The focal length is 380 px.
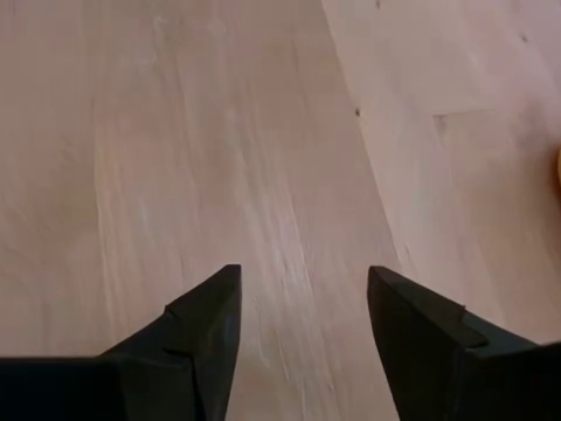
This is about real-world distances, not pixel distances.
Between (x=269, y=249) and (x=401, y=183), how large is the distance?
0.081 metres

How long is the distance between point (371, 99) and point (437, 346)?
6.92 inches

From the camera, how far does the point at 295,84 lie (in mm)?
213

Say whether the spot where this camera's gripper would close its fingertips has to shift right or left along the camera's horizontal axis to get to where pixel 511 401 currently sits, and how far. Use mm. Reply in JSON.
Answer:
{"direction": "right", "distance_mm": 26}

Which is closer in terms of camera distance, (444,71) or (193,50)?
(193,50)

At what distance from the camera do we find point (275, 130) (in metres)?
0.202

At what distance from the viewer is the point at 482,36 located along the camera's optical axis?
0.250 m

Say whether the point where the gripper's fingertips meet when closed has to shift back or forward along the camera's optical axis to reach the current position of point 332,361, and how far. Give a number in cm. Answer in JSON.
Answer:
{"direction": "forward", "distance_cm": 6.0}

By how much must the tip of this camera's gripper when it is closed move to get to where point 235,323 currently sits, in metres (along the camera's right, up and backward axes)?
(-0.016, -0.008, 0.019)

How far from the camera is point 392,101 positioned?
0.726ft

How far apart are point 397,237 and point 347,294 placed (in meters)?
0.040

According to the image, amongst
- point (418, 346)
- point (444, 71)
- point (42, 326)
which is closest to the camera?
point (418, 346)

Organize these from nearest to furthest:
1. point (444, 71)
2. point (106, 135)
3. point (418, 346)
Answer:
point (418, 346) < point (106, 135) < point (444, 71)

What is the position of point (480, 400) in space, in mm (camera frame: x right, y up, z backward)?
(30, -29, -58)

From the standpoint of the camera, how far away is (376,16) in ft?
0.789

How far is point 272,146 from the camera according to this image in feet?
0.651

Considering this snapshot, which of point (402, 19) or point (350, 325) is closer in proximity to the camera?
point (350, 325)

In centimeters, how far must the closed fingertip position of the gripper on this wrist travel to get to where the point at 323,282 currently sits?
7.4

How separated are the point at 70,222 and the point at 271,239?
0.093 meters

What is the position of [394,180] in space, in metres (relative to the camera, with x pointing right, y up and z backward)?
(0.060, 0.016, -0.205)

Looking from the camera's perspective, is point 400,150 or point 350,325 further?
point 400,150

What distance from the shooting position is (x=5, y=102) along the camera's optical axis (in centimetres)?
18.1

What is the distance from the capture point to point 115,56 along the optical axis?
200 millimetres

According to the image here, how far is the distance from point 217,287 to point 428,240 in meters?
0.143

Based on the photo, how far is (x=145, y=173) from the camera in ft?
0.597

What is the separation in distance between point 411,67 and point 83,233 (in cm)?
20.5

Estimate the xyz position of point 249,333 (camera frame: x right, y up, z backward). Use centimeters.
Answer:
(-1.4, -5.5, -16.7)
